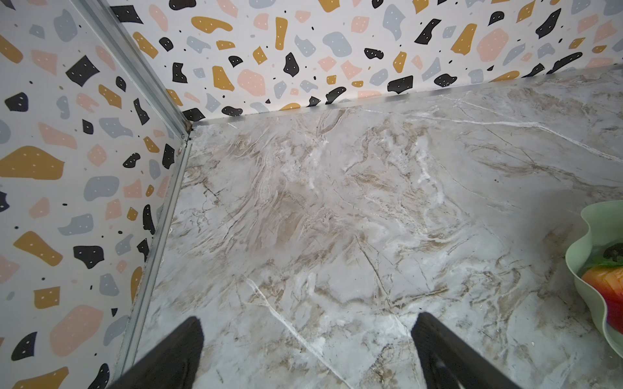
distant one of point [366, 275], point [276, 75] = point [276, 75]
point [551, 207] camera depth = 0.33 meters
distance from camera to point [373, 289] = 0.31 meters
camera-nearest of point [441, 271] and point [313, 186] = point [441, 271]
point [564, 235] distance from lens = 0.31 meters
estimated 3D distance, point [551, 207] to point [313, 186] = 0.37 meters
